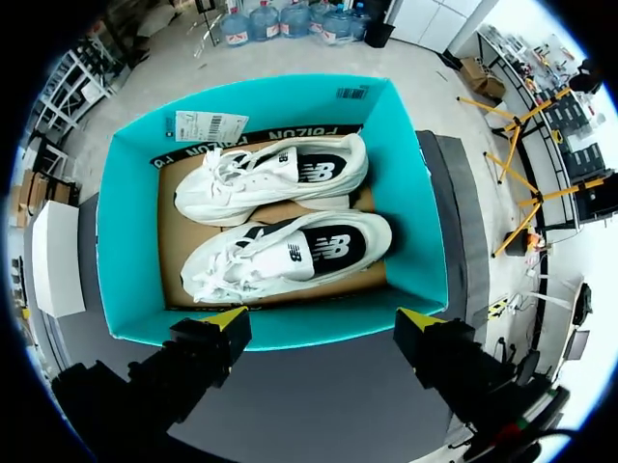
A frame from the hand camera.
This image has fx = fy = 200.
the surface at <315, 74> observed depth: 0.179 m.
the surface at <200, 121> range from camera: 0.210 m.
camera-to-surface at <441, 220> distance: 0.349 m.
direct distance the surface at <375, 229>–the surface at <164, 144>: 0.346 m.
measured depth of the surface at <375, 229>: 0.233 m.
